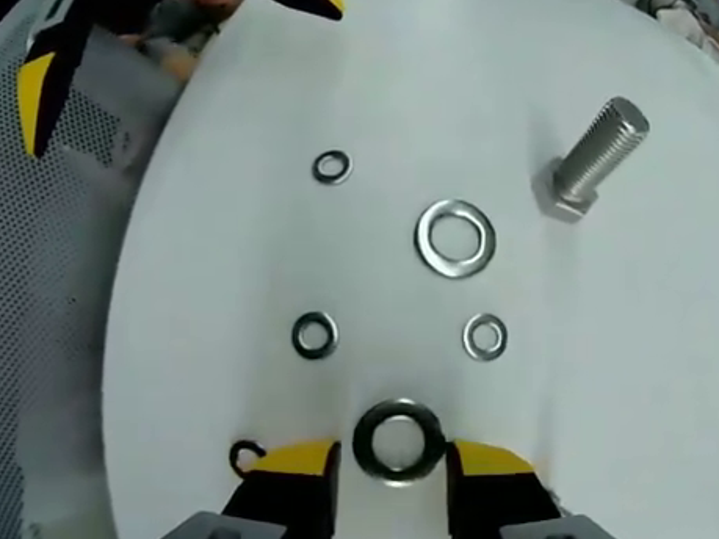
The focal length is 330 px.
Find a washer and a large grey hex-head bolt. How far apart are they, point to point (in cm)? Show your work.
Washer: at (448, 209), depth ≈ 14.3 cm
Large grey hex-head bolt: at (566, 185), depth ≈ 12.5 cm
Offset across the image ≈ 5.3 cm
Depth offset = 14.3 − 12.5 = 1.8 cm
Distance = √(offset across the image² + depth offset²) = √(5.3² + 1.8²) = 5.6 cm
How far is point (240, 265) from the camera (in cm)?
14.1
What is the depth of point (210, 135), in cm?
15.8
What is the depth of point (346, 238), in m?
0.142
